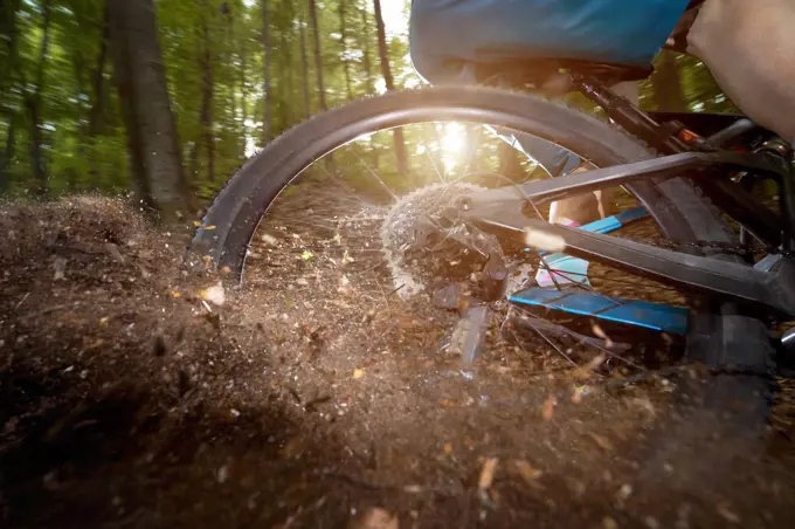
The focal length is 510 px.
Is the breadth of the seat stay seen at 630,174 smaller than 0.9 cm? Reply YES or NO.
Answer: NO
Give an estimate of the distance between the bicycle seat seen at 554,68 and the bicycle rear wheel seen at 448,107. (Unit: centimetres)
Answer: Roughly 14.9 cm
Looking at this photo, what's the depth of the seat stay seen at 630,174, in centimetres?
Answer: Roughly 63.8 cm
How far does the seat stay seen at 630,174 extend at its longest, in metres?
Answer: Roughly 0.389 m
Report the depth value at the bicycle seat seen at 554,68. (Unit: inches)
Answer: Roughly 26.4 in
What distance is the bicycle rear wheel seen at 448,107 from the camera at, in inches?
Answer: Roughly 26.4 in
